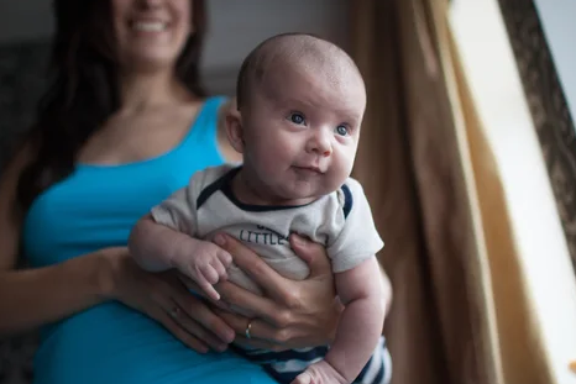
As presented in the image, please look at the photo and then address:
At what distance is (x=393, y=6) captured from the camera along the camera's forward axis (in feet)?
4.47

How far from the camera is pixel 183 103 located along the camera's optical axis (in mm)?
1145

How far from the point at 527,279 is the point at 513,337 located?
0.10 meters

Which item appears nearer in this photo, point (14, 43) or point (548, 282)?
point (548, 282)

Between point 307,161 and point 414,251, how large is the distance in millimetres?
559

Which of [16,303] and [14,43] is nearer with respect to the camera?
[16,303]

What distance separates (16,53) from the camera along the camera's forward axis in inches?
81.7

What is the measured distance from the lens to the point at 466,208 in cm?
95

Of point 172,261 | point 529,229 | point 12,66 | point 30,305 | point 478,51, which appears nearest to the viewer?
point 172,261

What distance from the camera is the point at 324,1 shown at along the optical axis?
171 centimetres

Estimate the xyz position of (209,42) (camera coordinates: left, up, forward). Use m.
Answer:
(0.26, 0.48, 1.82)

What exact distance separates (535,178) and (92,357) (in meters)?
0.79

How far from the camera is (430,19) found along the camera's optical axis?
1137mm

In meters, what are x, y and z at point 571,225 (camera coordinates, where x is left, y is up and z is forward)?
(-0.39, -0.05, 0.80)

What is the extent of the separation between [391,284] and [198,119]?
479 mm

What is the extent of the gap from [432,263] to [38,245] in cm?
68

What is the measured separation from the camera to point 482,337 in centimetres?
85

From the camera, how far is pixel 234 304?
679 millimetres

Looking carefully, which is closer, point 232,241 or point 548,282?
point 232,241

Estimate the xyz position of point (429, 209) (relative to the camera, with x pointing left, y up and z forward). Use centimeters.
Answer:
(-25, -3, 102)

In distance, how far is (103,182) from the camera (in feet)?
3.05

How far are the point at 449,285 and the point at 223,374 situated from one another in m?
0.46

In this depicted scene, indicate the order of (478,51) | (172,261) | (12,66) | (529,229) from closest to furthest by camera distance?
(172,261)
(529,229)
(478,51)
(12,66)
